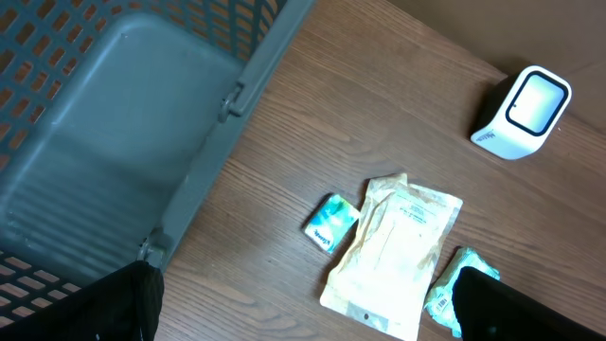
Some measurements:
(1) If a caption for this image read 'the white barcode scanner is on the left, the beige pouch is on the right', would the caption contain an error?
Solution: yes
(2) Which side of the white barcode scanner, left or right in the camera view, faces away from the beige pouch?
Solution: right
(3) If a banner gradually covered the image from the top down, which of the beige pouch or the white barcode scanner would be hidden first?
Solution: the white barcode scanner
